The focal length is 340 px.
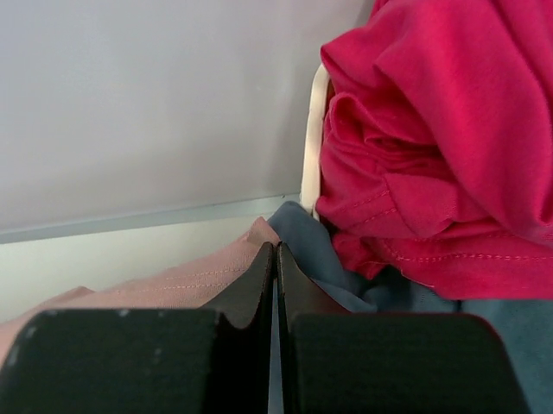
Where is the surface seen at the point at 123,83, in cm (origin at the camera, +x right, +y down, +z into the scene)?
(-10.1, -8.1, 22.3)

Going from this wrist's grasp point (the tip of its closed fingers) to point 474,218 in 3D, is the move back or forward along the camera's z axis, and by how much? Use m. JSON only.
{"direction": "back", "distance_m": 0.027}

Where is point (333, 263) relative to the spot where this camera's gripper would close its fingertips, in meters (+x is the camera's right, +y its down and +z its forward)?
(0.027, 0.009, 0.007)

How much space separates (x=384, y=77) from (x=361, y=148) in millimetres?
31

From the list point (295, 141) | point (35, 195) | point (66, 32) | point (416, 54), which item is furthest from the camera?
point (35, 195)

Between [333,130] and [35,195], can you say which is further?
[35,195]

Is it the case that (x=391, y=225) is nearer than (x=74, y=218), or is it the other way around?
(x=391, y=225)

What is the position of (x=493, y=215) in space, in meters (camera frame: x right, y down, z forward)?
(0.072, 0.003, 0.112)

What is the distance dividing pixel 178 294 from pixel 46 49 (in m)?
0.160

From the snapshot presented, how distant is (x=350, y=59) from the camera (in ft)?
0.525

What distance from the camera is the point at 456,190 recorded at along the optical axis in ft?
0.405

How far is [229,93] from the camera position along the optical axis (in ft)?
0.793

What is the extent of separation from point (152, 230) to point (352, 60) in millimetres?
325

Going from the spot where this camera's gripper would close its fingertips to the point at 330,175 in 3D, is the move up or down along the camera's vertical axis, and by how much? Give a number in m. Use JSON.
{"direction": "up", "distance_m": 0.032}

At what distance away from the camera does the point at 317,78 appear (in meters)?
0.202

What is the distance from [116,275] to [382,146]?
0.349 m

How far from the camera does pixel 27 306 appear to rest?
38.5 centimetres

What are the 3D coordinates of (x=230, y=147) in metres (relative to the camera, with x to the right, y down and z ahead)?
(-0.042, -0.052, 0.301)

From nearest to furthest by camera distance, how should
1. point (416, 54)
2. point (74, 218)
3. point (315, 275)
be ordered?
1. point (416, 54)
2. point (315, 275)
3. point (74, 218)

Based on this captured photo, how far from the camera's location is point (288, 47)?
0.690 feet

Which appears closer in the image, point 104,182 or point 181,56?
point 181,56

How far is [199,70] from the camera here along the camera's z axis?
22.0 cm

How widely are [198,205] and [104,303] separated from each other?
0.214 m

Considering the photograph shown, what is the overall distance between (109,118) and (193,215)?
0.573 feet

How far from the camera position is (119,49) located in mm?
200

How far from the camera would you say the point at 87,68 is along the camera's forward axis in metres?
0.211

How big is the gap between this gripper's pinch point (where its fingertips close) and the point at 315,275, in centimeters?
2.3
